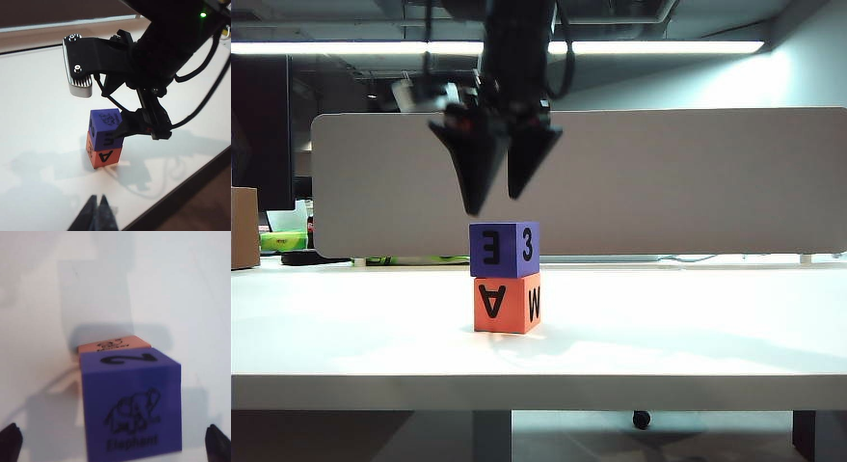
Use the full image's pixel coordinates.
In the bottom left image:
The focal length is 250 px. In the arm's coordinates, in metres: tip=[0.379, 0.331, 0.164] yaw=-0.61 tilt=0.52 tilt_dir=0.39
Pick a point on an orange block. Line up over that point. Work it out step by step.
Orange block: pixel (114, 345)
Where the gripper would land: (102, 406)
Offset right in the picture ~ 0.018 m
Offset up in the picture ~ 0.018 m
Picture right, in the arm's axes = (cos(yaw), sin(yaw)) = (cos(-0.61), sin(-0.61)) = (0.820, -0.573)
Picture up, in the arm's axes = (-sin(yaw), cos(yaw)) = (0.573, 0.820)
Move = offset right * picture right + offset up * picture up = 0.018 * (0.820, -0.573) + 0.018 * (0.573, 0.820) = (0.025, 0.004) m
Goal = tip + move = (0.379, 0.331) + (0.025, 0.004) = (0.404, 0.335) m
Distance to move = sqrt(0.025**2 + 0.004**2) = 0.025 m
Lined up already (within 0.02 m)? 0.025 >= 0.02, so no
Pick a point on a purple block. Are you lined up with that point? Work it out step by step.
Purple block: pixel (131, 406)
Where the gripper would land: (102, 406)
Offset right in the picture ~ 0.014 m
Offset up in the picture ~ -0.001 m
Picture right, in the arm's axes = (cos(yaw), sin(yaw)) = (cos(-0.61), sin(-0.61)) = (0.820, -0.573)
Picture up, in the arm's axes = (-sin(yaw), cos(yaw)) = (0.573, 0.820)
Move = offset right * picture right + offset up * picture up = 0.014 * (0.820, -0.573) + (-0.001) * (0.573, 0.820) = (0.011, -0.009) m
Goal = tip + move = (0.379, 0.331) + (0.011, -0.009) = (0.390, 0.322) m
Distance to move = sqrt(0.011**2 + (-0.009)**2) = 0.014 m
Lined up (within 0.02 m)? 0.014 < 0.02, so yes
